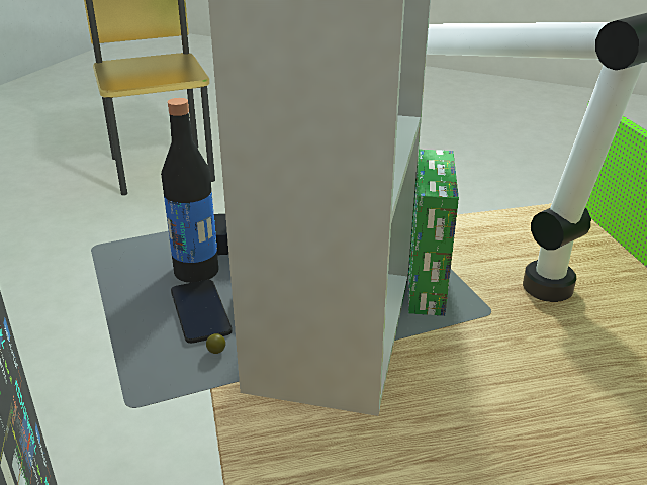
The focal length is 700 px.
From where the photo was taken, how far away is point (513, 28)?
100.8 cm

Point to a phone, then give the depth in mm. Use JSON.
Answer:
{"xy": [200, 310], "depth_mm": 1084}

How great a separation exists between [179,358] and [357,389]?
27.3 centimetres

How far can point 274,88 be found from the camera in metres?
0.706

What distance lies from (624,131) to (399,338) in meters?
0.557

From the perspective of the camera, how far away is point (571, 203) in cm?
103.6

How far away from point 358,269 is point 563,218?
1.361ft

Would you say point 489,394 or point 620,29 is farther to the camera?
point 489,394

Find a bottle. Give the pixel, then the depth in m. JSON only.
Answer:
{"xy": [188, 201], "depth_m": 1.083}

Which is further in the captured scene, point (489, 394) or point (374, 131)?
point (489, 394)

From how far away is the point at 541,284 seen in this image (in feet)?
3.636

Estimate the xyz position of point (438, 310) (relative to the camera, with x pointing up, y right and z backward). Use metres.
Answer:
(-0.105, 0.176, -1.083)

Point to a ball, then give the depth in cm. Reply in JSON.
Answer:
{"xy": [215, 344], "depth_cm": 99.4}

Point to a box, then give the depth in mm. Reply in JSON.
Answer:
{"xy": [433, 232], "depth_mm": 1012}

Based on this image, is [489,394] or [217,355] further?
[217,355]

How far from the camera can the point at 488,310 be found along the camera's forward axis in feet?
3.609

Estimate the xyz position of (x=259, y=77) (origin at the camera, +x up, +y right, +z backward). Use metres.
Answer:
(0.166, -0.065, -0.704)

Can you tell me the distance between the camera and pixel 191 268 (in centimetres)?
114.7

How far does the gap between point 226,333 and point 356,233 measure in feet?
1.162

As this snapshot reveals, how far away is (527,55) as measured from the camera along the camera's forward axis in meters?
1.005

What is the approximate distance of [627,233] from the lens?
1.248 metres
